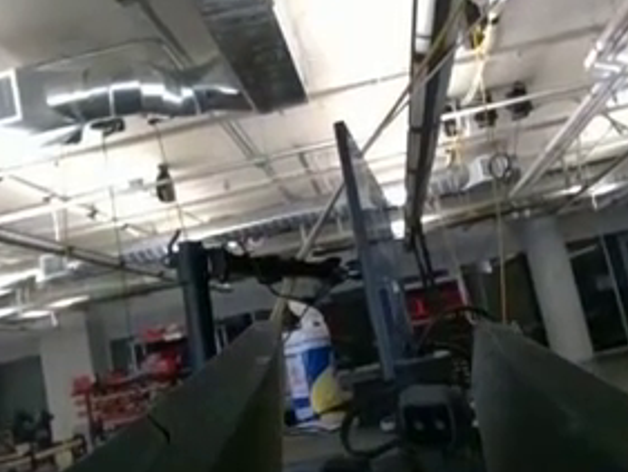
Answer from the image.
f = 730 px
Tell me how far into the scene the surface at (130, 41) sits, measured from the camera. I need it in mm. roughly 3439 mm
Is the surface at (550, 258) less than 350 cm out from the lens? no
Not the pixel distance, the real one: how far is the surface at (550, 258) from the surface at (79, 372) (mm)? roughly 3206 mm
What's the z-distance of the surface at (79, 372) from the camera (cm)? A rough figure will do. roughly 476 cm
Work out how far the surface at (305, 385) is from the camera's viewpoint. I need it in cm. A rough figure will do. roughly 150 cm
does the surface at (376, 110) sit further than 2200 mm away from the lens yes
